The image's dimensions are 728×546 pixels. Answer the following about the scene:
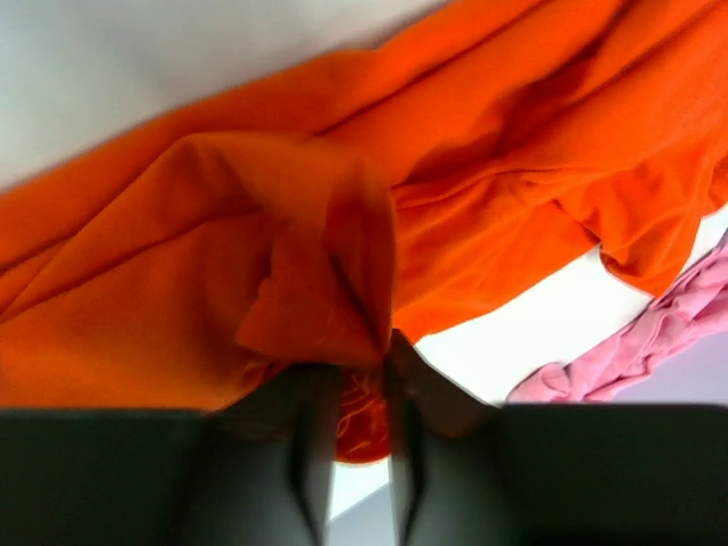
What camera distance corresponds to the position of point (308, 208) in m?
0.126

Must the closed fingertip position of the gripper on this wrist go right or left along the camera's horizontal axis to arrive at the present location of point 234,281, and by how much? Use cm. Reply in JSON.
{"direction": "left", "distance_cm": 3.8}

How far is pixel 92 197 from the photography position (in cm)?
11.7

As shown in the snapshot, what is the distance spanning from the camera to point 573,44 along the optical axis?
0.484 feet

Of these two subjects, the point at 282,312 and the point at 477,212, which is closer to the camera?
the point at 282,312

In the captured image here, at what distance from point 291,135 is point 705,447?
0.116 meters

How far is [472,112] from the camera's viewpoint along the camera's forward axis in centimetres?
14.6

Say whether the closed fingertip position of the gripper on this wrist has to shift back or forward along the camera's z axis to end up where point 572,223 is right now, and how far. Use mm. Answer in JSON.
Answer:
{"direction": "forward", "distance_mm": 75}

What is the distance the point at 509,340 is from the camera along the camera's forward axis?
12.61 inches

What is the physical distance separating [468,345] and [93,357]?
21.6cm

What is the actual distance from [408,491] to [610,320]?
0.402m

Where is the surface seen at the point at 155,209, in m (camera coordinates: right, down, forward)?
(-0.056, -0.017, 0.122)

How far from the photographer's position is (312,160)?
0.122 meters

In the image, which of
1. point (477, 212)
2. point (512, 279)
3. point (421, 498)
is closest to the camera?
point (421, 498)

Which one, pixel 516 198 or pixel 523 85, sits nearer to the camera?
pixel 523 85

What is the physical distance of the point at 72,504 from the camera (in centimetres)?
2.9

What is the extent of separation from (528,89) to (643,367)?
1.440ft

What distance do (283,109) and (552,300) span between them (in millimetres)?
243

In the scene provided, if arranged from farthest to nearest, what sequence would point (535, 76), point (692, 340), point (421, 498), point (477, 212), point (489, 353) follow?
point (692, 340)
point (489, 353)
point (477, 212)
point (535, 76)
point (421, 498)

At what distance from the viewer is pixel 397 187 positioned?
154 mm

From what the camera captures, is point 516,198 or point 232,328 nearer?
point 232,328

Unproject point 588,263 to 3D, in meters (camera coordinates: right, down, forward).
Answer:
(0.145, -0.005, 0.282)

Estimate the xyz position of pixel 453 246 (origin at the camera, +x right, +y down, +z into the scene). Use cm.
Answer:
(3.6, -1.0, 17.4)

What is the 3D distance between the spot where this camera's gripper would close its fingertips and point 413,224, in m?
0.044

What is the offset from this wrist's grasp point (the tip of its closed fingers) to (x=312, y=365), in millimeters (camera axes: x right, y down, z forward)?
(-11, 1, -44)

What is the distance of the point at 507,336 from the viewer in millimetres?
311

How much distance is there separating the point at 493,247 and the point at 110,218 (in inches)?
5.71
